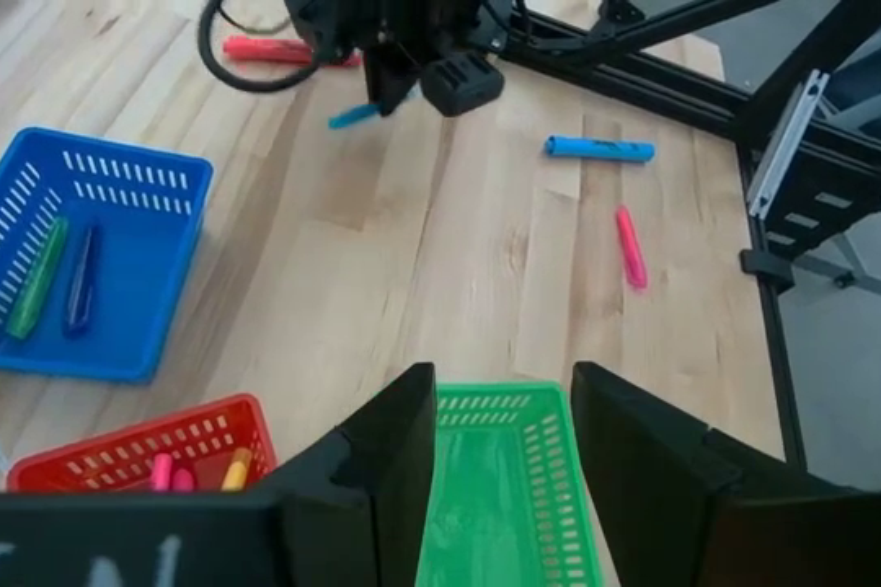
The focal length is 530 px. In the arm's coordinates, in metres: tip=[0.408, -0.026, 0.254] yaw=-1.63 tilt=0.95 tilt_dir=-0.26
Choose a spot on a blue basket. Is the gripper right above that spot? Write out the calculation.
Blue basket: pixel (74, 245)
Going straight down, the gripper lands at: (363, 551)
Offset right in the picture ~ -0.215 m
Offset up in the picture ~ 0.179 m
Picture right, in the arm's axes = (cos(yaw), sin(yaw)) = (cos(-1.63), sin(-1.63)) = (-0.059, -0.998)
Picture up, in the arm's axes = (-sin(yaw), cos(yaw)) = (0.998, -0.059)
Move = offset right * picture right + offset up * picture up = -0.215 * (-0.059, -0.998) + 0.179 * (0.998, -0.059) = (0.191, 0.204) m
Goal = tip + move = (0.408, -0.026) + (0.191, 0.204) = (0.599, 0.178) m
Length of the move = sqrt(0.191**2 + 0.204**2) = 0.279 m
Lined up (within 0.02 m)? 0.279 >= 0.02, so no
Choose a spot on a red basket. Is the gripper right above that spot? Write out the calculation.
Red basket: pixel (147, 457)
Going straight down, the gripper lands at: (363, 551)
Offset right in the picture ~ -0.126 m
Offset up in the picture ~ 0.039 m
Picture right, in the arm's axes = (cos(yaw), sin(yaw)) = (cos(-1.63), sin(-1.63)) = (-0.059, -0.998)
Picture up, in the arm's axes = (-sin(yaw), cos(yaw)) = (0.998, -0.059)
Move = offset right * picture right + offset up * picture up = -0.126 * (-0.059, -0.998) + 0.039 * (0.998, -0.059) = (0.046, 0.123) m
Goal = tip + move = (0.408, -0.026) + (0.046, 0.123) = (0.454, 0.097) m
Length of the move = sqrt(0.046**2 + 0.123**2) = 0.131 m
Lined up (within 0.02 m)? 0.131 >= 0.02, so no
